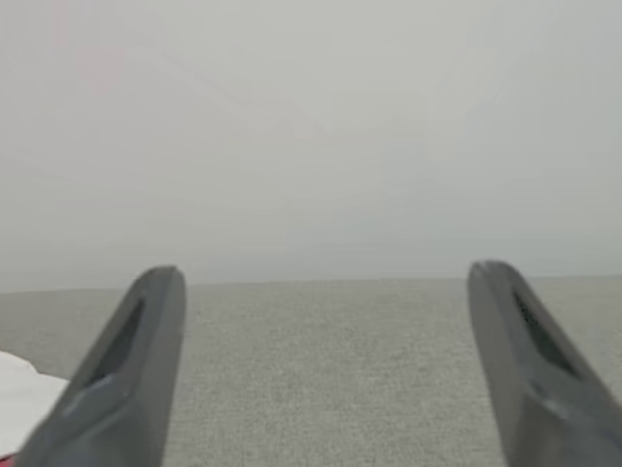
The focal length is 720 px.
> What's the distance from my viewpoint to point (416, 47)? (Unit: centimeters)
59.5
> Work out how far point (375, 399) is from the camera's viewpoint. (Unit: centimeters)
37.9
> Is point (6, 12) at less than 69 cm from the camera? True or false?
True.
> How far from point (5, 131) is point (241, 288)? (Unit: centimeters)
25.9
> Need depth of point (5, 131) from the camera. (Unit: centimeters)
59.7
> what depth is point (374, 48) at
(Unit: centimeters)
59.2
> What's the as-the-crow-flies distance from point (6, 12) to point (416, 47)? (Unit: centimeters)
33.2
